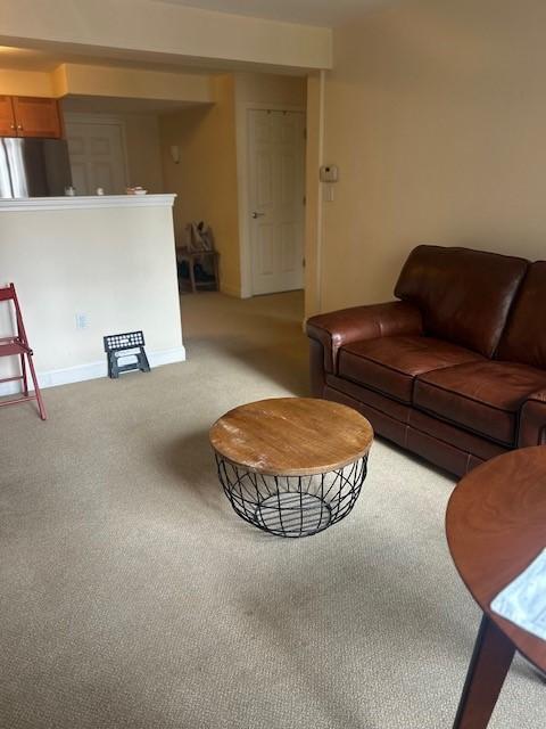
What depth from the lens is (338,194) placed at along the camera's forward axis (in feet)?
14.2

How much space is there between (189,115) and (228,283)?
2128 millimetres

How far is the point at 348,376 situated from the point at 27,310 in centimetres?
215

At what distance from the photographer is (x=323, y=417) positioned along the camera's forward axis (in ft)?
7.16

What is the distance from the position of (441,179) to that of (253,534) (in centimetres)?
256

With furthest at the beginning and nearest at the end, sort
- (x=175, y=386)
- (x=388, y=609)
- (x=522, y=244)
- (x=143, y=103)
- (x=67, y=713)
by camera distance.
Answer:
(x=143, y=103)
(x=175, y=386)
(x=522, y=244)
(x=388, y=609)
(x=67, y=713)

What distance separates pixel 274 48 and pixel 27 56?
2.52 meters

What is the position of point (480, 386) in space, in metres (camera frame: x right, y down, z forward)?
(0.89, 0.10, 2.31)

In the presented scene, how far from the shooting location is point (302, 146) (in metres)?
6.32

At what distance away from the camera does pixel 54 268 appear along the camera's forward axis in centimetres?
355

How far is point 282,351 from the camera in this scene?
4383 millimetres

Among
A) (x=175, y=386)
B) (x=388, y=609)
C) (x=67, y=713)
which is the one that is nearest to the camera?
(x=67, y=713)

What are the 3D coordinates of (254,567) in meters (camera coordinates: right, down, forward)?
(-0.07, 0.73, 1.93)

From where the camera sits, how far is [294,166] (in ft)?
20.7

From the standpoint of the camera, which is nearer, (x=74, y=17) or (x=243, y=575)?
(x=243, y=575)

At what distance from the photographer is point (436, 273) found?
3.13 m

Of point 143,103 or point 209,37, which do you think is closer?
point 209,37

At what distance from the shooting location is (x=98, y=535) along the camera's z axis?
2123 mm

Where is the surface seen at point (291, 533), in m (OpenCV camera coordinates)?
(0.07, 0.66, 2.11)

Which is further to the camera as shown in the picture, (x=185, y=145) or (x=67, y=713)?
(x=185, y=145)

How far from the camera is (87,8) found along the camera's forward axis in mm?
3086

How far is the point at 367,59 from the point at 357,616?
366 cm

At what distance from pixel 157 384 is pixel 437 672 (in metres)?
2.64
